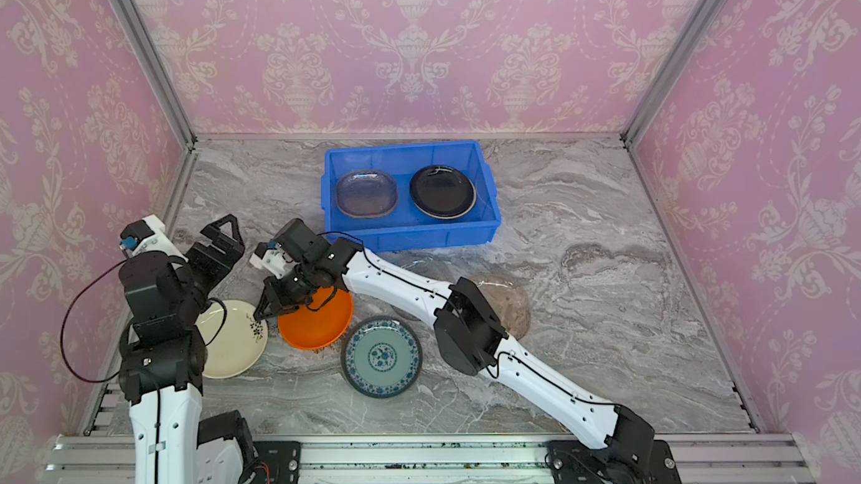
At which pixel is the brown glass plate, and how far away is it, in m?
(511, 305), 0.935 m
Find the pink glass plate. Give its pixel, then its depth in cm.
(368, 193), 109.2 cm
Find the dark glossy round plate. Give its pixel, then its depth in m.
(441, 193), 1.081 m
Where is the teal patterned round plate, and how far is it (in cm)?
(381, 357), 86.7 cm
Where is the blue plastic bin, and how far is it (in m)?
(395, 198), 1.069 m
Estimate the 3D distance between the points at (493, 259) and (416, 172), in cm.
27.4
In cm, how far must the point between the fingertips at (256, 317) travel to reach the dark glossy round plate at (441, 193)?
48.5
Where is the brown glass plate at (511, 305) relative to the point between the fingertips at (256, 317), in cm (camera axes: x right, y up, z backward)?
50.9, 1.9, -2.2
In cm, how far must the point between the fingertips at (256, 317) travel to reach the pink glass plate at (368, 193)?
36.8
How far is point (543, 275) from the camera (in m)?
0.979
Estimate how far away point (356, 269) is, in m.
0.755
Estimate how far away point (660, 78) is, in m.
1.104
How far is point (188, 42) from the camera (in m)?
1.059
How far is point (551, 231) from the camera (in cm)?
104.8
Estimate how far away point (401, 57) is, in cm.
108.2
